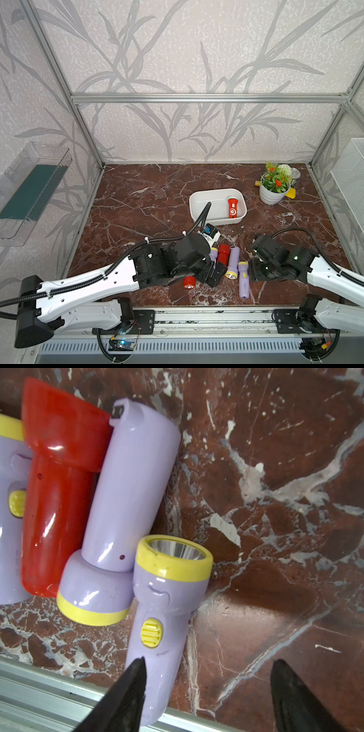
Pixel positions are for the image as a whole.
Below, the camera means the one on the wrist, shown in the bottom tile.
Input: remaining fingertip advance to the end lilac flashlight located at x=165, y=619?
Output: 0.026 metres from the fingertips.
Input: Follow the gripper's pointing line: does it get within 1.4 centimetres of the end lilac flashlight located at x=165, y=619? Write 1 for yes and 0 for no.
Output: 0
